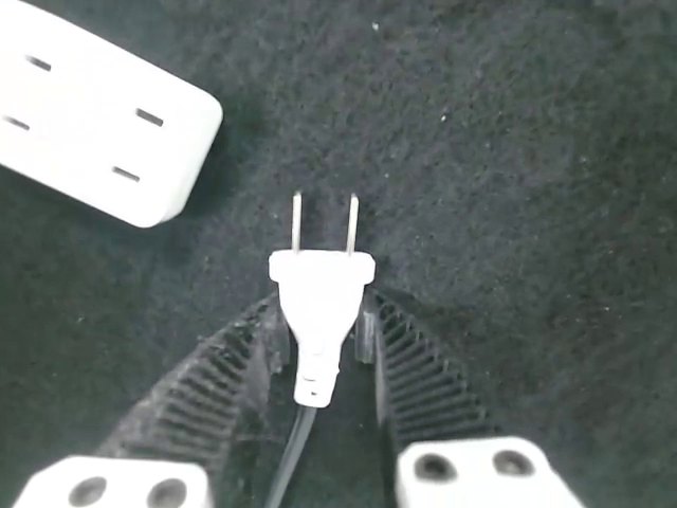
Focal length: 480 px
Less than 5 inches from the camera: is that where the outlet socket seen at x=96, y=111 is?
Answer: yes
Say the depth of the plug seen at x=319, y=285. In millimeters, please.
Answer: approx. 111 millimeters
